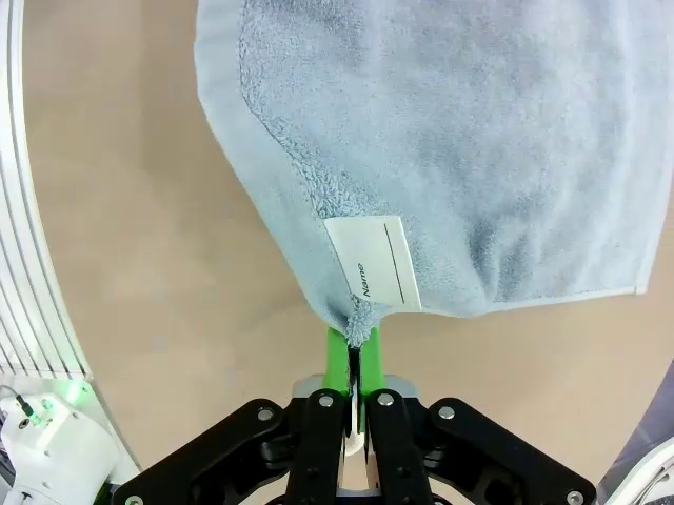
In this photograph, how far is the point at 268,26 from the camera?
0.526 ft

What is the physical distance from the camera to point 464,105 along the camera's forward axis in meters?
0.186

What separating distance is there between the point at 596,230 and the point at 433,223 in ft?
0.443

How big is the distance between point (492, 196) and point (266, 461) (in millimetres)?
181

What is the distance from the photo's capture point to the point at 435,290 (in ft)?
0.747

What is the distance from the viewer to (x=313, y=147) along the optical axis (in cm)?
18.7

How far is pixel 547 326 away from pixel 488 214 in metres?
0.120

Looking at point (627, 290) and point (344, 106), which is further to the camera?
point (627, 290)

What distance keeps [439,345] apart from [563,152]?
0.508 ft

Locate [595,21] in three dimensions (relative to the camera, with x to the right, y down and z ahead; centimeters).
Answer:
(16.6, -15.6, 17.1)

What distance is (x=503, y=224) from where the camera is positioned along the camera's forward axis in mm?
215

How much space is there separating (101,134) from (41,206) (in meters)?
0.067

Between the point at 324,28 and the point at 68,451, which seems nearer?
the point at 324,28

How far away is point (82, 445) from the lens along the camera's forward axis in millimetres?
390

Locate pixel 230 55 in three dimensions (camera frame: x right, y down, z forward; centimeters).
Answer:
(-5.3, -10.1, 16.3)

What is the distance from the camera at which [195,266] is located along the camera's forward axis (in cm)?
21.8

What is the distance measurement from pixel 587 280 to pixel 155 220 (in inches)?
11.91

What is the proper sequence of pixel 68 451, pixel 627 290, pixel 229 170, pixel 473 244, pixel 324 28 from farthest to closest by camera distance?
pixel 68 451 > pixel 627 290 > pixel 473 244 > pixel 229 170 > pixel 324 28

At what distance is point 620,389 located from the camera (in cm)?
32.1

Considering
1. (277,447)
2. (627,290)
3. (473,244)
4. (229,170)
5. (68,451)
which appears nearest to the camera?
(277,447)

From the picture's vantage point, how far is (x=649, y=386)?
0.334m

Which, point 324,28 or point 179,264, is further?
point 179,264

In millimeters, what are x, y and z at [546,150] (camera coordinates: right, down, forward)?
(123, -66, 198)
